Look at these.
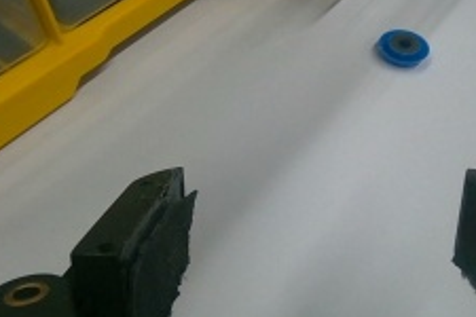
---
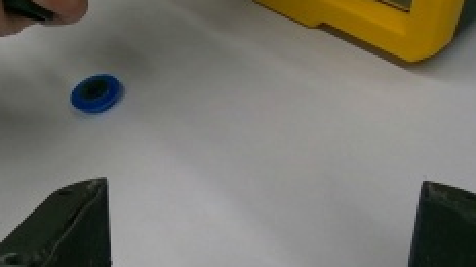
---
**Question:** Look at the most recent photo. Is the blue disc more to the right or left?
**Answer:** left

